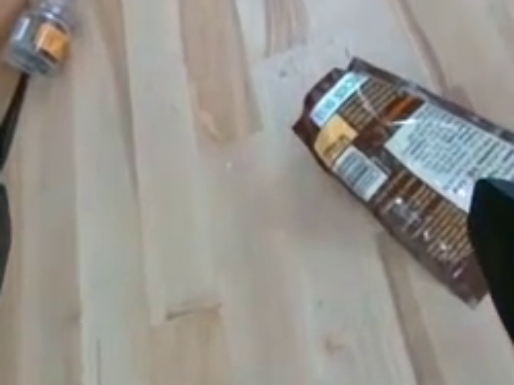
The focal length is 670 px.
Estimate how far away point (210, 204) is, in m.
0.388
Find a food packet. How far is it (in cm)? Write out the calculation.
Location: (397, 141)
Endpoints: (378, 216), (465, 110)
Apparent size = sqrt((465 - 378)^2 + (216 - 110)^2) = 137 px
Physical size ≈ 7.1 cm
Distance = focal length * physical size / apparent size = 670 * 7.1 / 137 = 34.7 cm
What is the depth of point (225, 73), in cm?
43.0
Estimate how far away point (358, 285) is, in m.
0.327
